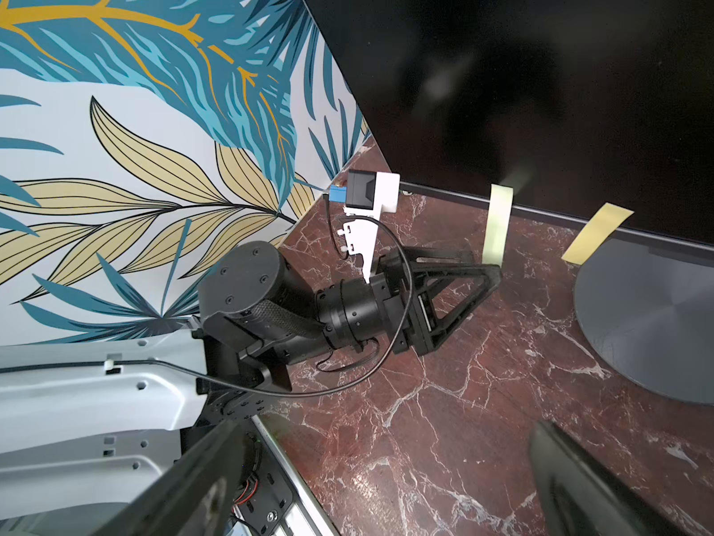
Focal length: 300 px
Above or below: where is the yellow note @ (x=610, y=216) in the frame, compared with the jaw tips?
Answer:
The yellow note @ (x=610, y=216) appears above the jaw tips in the frame.
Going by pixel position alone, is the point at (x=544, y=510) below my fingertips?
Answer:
Yes.
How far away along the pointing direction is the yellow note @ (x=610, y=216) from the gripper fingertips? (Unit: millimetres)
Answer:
168 mm forward.
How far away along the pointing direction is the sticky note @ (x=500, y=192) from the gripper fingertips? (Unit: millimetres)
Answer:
212 mm forward.
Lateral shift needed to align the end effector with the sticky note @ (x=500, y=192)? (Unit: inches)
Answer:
From here, 4.1 in right.
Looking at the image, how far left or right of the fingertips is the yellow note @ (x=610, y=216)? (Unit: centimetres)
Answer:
Close to 17.8 cm right.
